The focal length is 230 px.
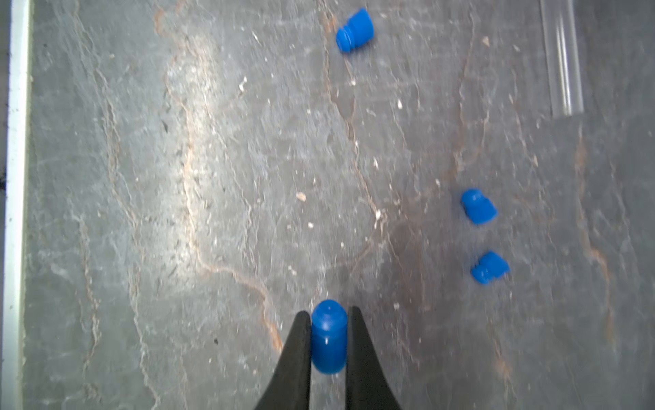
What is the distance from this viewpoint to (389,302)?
0.545 feet

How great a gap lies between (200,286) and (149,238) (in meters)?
0.042

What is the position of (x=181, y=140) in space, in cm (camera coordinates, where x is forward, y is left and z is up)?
(14.2, 8.7, 3.4)

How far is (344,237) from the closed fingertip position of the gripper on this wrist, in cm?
7.0

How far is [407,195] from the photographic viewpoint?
162mm

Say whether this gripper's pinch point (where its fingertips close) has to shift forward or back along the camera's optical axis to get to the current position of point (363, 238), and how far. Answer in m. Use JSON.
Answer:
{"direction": "forward", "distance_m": 0.065}

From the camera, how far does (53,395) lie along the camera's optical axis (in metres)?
0.144

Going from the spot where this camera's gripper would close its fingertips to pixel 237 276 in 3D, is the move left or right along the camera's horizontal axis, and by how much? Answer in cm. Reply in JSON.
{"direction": "left", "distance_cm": 5.7}

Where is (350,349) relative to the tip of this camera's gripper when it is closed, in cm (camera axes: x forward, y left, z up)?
(-1.6, -0.9, 0.2)

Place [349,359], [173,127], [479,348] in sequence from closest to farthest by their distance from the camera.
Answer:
[349,359] → [173,127] → [479,348]

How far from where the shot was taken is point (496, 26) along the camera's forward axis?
0.161 m

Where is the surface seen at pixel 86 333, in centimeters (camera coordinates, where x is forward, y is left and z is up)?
(14.3, 14.8, -7.9)

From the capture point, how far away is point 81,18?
0.131 meters

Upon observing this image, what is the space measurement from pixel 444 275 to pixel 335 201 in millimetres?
98

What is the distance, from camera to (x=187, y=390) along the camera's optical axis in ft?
0.504

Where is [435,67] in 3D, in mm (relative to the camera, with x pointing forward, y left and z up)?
(158, -78, 84)

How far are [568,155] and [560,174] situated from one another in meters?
0.015

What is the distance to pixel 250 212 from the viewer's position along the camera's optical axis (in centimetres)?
15.0

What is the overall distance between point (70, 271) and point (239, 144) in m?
0.126

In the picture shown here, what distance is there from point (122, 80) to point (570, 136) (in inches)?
12.28

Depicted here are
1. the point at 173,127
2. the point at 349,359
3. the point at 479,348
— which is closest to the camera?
the point at 349,359

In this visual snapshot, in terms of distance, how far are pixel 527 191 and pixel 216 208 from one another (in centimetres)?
22.6

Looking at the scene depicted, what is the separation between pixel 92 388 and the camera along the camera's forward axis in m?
0.146

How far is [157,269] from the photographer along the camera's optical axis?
0.146m

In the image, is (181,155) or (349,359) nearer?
(349,359)

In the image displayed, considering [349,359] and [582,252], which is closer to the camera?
[349,359]

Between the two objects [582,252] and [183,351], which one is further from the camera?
[582,252]
